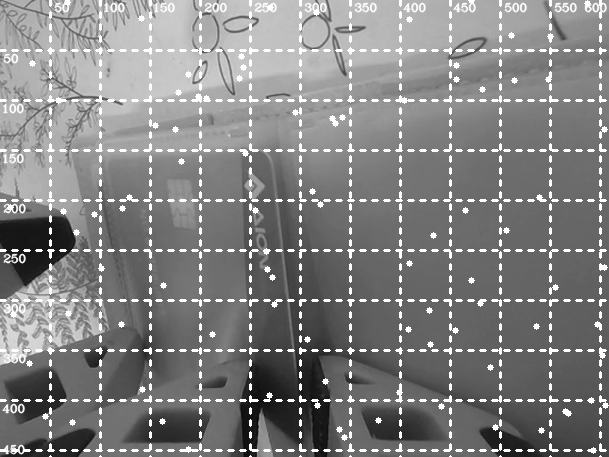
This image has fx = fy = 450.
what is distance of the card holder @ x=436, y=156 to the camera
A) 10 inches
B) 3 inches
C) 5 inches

B

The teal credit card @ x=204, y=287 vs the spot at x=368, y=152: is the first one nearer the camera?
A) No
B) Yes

A

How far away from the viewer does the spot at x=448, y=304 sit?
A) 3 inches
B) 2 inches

A

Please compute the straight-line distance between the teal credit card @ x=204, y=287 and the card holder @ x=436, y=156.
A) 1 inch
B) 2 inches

B

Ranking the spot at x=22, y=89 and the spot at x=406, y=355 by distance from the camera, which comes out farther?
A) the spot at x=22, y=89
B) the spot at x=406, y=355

A

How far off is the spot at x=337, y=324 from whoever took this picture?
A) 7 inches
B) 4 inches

B

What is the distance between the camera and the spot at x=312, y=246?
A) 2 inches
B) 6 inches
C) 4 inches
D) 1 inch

C

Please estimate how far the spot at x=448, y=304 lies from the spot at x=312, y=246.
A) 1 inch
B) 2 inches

A

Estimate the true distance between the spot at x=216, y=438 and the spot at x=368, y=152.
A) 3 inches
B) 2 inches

B

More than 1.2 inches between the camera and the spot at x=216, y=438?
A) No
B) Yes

B

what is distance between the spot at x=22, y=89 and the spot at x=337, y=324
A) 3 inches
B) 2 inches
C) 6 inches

C

